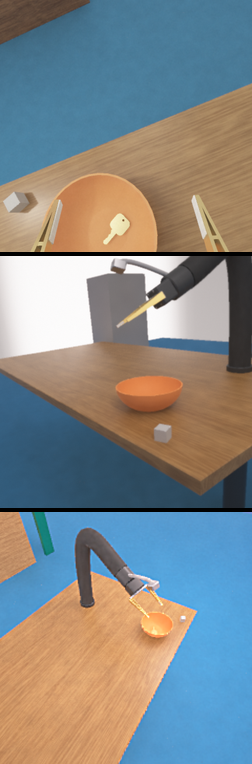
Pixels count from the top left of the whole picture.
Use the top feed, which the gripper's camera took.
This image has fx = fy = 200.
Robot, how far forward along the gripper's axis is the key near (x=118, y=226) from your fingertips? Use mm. around 77 mm
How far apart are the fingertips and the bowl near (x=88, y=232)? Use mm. around 240 mm
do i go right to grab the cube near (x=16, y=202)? no
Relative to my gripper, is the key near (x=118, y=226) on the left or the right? left
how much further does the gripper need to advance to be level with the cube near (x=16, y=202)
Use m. around 0.127 m
